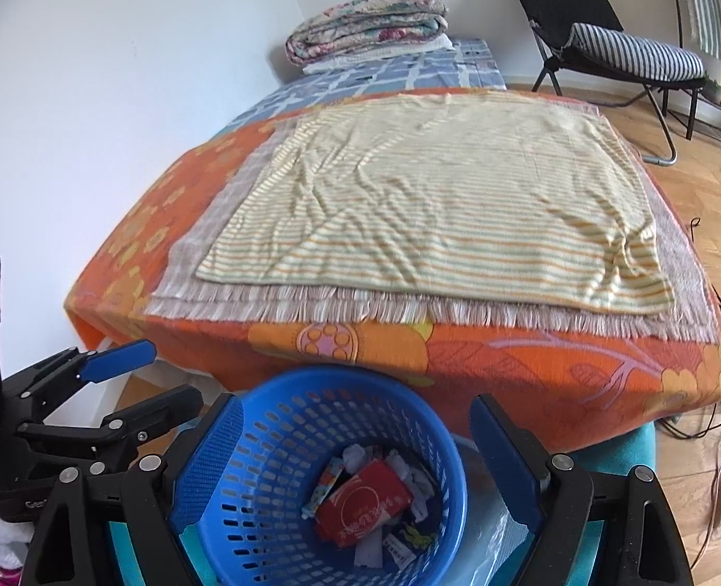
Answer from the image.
From this vantage point, how far off is the spot at pixel <396, 162>, in centimeters? Answer: 38.4 cm
What's the depth to the spot at pixel <507, 66>, in centimeters? Answer: 134.1 cm
Find the distance between the spot at pixel <413, 327> and the camera. (in centimeters) Answer: 24.2 cm
Which one is closer up, the spot at pixel <521, 132> or the spot at pixel <130, 185>? Answer: the spot at pixel <521, 132>
Which is at a greater distance from the camera, the spot at pixel <617, 420> or the spot at pixel <155, 238>? Answer: the spot at pixel <155, 238>
